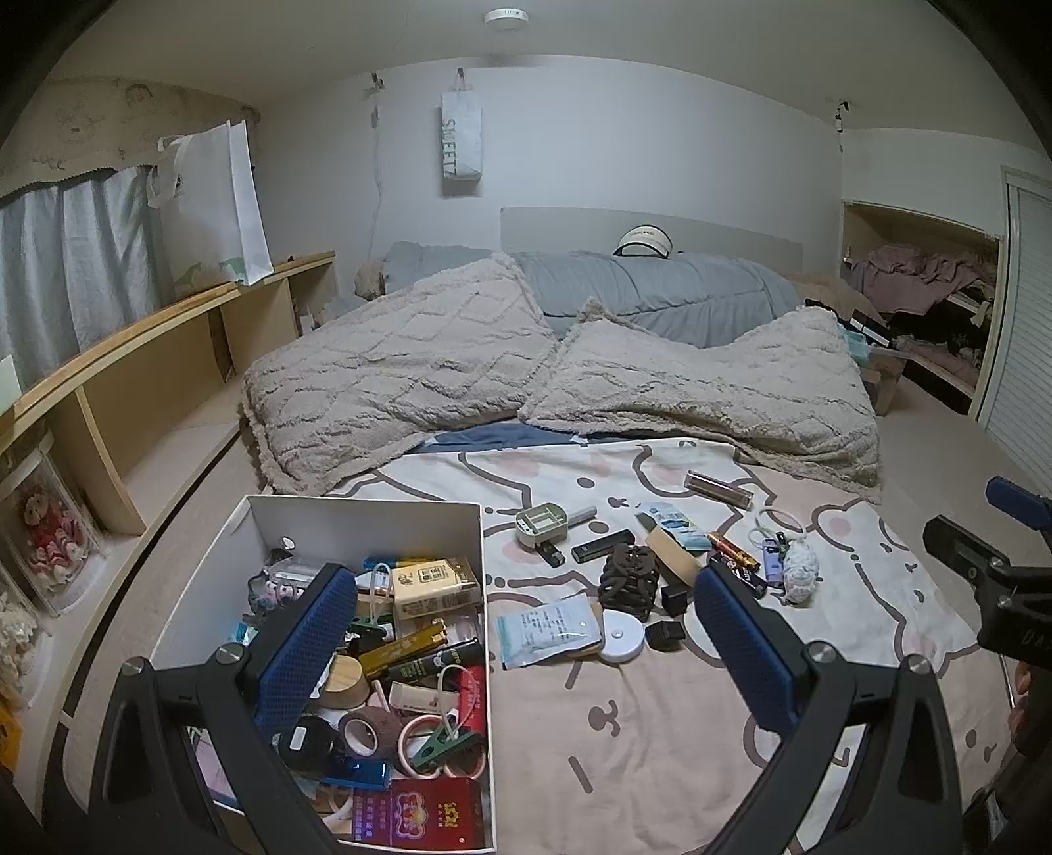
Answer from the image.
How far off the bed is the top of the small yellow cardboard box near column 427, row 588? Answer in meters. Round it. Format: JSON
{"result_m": 0.08}
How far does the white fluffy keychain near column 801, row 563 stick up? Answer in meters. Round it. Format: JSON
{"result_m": 0.03}
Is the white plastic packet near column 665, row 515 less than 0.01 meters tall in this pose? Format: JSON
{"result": false}
